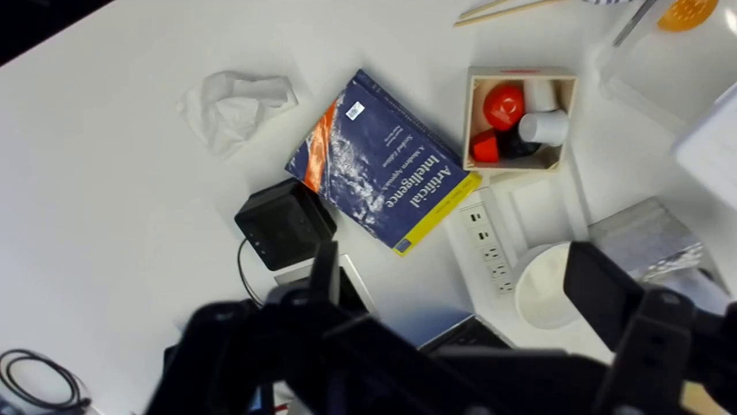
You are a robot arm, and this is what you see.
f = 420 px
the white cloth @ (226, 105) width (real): 99 millimeters
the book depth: 661 millimeters
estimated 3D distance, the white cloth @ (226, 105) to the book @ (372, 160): 243 millimeters
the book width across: 253 millimeters
